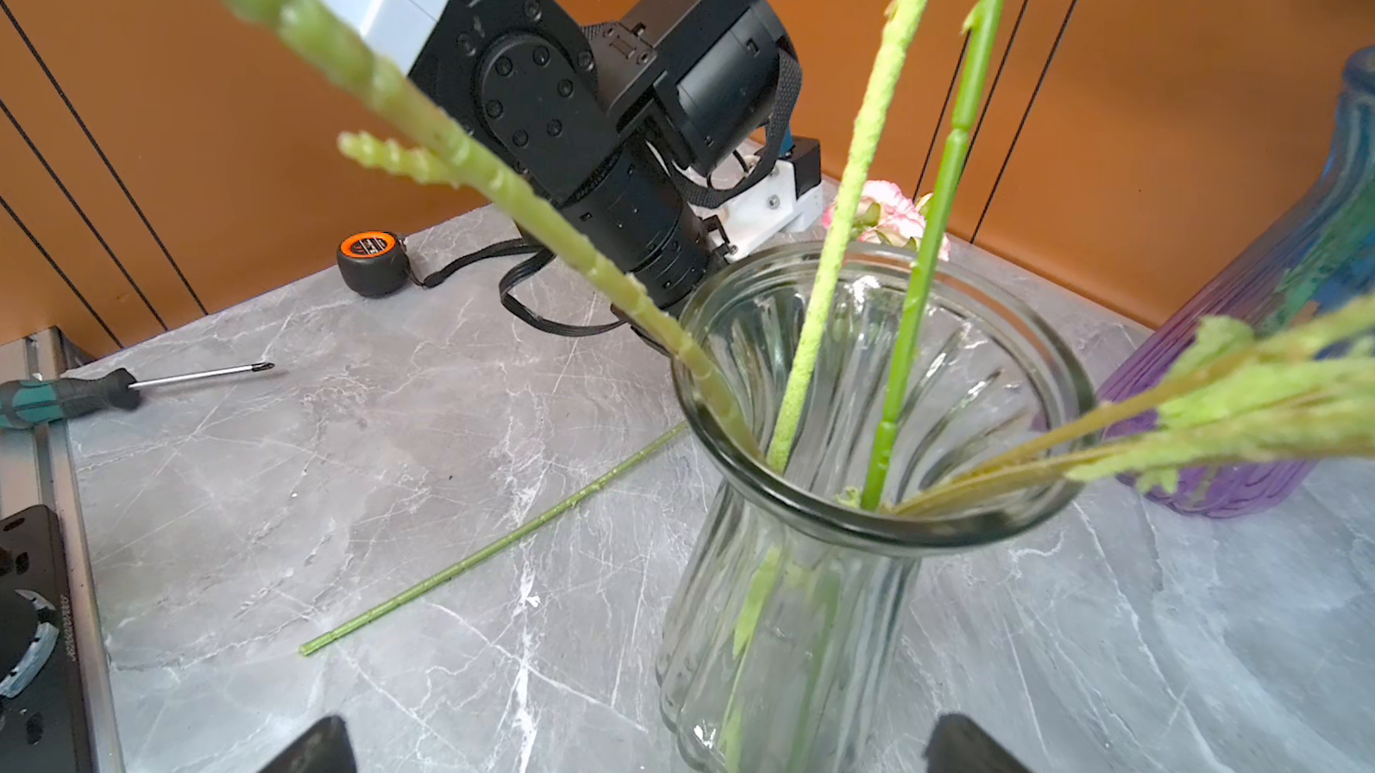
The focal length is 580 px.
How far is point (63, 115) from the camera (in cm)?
44.3
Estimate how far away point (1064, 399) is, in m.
0.136
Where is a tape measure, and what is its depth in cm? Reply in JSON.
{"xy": [368, 262], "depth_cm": 49.8}
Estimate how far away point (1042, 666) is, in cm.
30.5
